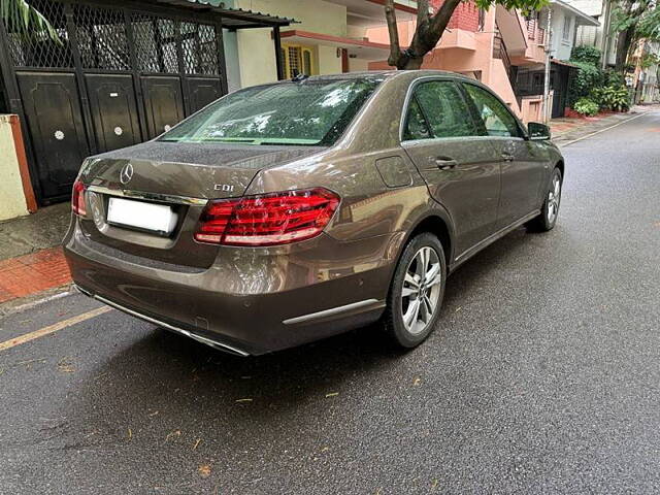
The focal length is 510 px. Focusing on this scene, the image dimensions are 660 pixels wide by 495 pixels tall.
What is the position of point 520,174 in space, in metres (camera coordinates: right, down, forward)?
(1.67, -0.64, 4.48)

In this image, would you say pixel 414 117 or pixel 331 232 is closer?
pixel 331 232

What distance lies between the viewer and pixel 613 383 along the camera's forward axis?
2797 mm

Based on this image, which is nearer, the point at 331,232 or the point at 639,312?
the point at 331,232

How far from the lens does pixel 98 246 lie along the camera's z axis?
2828mm

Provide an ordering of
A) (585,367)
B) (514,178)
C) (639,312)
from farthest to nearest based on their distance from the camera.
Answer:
1. (514,178)
2. (639,312)
3. (585,367)

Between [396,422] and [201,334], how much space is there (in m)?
1.05

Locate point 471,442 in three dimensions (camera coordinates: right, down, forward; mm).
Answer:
(653, 900, 2359)

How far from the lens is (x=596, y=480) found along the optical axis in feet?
6.92

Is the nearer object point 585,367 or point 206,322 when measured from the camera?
point 206,322

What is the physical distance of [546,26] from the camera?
25.1 meters

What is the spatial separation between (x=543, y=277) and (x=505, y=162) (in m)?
1.06

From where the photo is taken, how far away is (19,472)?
224 cm

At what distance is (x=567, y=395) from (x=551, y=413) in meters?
0.21

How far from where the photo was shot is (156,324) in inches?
105

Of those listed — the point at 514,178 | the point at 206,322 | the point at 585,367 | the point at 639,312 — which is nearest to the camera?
the point at 206,322

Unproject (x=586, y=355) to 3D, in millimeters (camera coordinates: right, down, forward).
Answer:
(1550, 652, 3100)

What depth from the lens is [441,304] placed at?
373cm

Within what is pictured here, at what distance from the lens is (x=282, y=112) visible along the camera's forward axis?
3.19 metres

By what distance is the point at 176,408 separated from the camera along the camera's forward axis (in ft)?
8.73

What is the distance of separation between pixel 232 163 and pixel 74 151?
5.11m

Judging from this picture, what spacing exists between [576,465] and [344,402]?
111 centimetres

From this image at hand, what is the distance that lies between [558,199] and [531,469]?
14.4 feet
